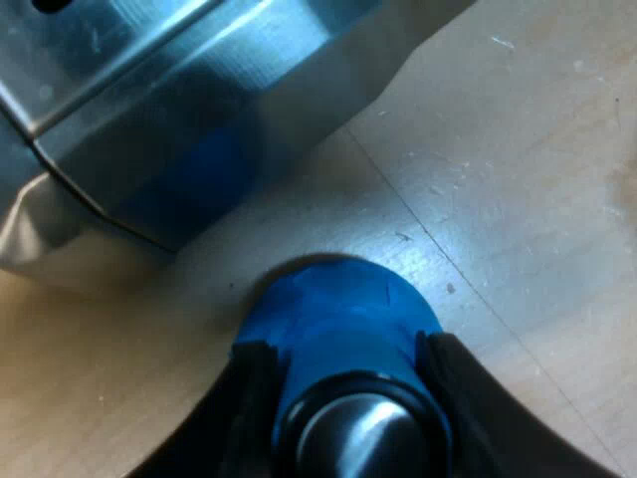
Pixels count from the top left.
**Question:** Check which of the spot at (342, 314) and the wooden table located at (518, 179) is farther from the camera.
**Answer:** The wooden table located at (518, 179).

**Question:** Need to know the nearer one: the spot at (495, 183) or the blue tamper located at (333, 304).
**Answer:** The blue tamper located at (333, 304).

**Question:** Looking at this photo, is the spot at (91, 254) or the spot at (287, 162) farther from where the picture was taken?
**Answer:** The spot at (287, 162).

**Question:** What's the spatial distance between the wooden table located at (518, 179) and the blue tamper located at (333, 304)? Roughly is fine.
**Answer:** About 0.06 m.

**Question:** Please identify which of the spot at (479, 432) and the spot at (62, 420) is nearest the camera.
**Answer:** The spot at (479, 432).

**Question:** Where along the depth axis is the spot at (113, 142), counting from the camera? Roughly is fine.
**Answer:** About 0.09 m.

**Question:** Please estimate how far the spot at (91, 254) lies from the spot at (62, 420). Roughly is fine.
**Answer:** About 0.06 m.

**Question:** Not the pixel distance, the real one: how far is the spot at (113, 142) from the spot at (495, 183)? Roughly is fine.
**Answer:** About 0.10 m.

